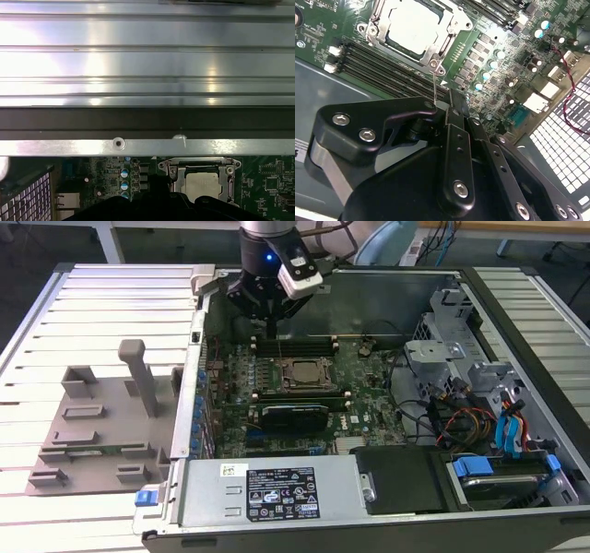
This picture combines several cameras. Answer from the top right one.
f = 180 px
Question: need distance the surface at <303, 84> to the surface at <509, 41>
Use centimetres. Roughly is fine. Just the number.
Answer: 24

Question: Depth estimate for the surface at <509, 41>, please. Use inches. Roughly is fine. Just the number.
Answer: 8

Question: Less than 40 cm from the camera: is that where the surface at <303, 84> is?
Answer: yes

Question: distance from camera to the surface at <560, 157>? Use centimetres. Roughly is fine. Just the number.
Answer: 16

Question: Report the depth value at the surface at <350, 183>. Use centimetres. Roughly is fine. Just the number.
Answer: 6

